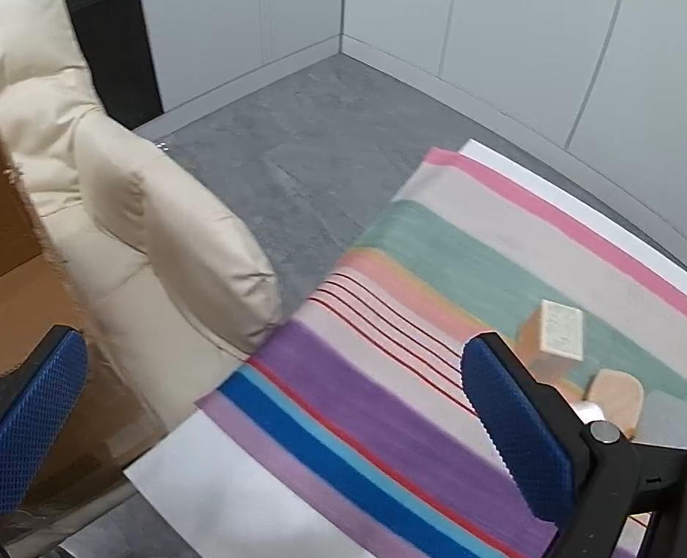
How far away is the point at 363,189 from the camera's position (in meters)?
1.14

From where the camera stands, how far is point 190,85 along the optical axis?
1151 millimetres

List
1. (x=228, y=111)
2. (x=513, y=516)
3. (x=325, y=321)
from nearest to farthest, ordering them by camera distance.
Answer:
(x=513, y=516) < (x=325, y=321) < (x=228, y=111)

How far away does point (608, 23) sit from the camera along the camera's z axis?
84.4 centimetres

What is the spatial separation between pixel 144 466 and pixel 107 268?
24.6 centimetres

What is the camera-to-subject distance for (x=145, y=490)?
0.973 ft

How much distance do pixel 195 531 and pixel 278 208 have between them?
0.88 m

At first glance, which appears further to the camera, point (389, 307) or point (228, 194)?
point (228, 194)

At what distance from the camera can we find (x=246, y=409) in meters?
0.34

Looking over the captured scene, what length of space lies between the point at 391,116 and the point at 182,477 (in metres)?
1.24

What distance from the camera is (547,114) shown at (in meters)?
1.15

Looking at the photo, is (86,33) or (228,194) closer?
(86,33)

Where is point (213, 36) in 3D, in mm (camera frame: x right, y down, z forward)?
(-353, -676, 1093)

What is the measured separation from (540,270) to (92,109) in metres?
0.54

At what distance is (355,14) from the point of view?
138.1 cm

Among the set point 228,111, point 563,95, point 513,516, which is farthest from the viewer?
point 228,111

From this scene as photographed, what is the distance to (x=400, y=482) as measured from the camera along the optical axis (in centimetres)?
32.3

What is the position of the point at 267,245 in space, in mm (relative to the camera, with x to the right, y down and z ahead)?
(-174, -76, 1021)

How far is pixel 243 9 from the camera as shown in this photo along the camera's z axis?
109.9 centimetres

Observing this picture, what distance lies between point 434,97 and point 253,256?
48.83 inches

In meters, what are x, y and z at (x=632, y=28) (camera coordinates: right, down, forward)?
(0.745, -0.555, 0.808)

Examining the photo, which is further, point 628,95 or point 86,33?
point 628,95

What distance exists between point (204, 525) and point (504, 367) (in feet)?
0.94
